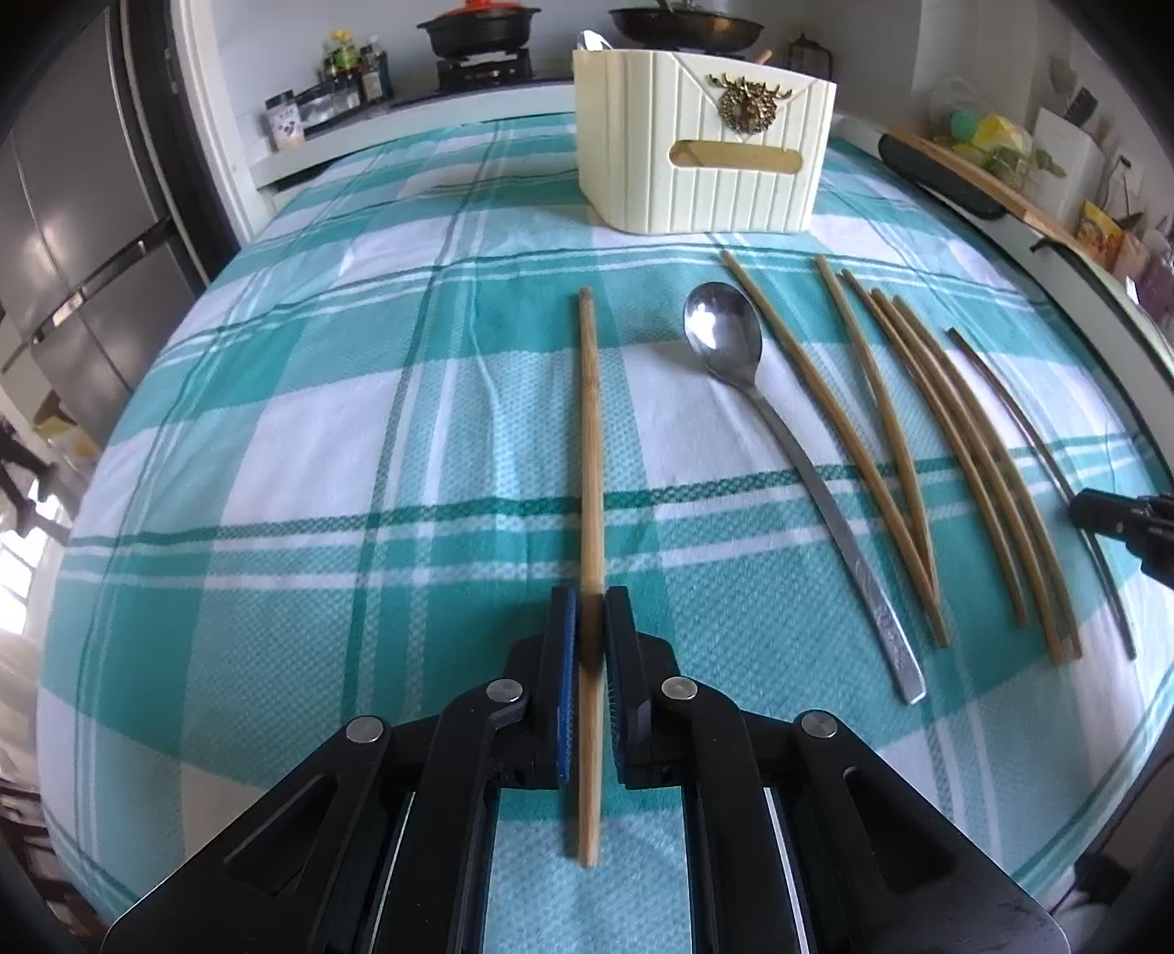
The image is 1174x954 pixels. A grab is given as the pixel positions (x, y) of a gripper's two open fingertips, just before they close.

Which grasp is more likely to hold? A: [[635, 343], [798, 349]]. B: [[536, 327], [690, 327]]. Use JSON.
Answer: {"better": "A", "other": "finger_hits_object"}

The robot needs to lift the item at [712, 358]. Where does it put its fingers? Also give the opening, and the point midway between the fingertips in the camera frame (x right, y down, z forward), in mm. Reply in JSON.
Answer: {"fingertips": [[631, 338], [795, 338]], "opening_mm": 76, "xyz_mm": [58, -64, 182]}

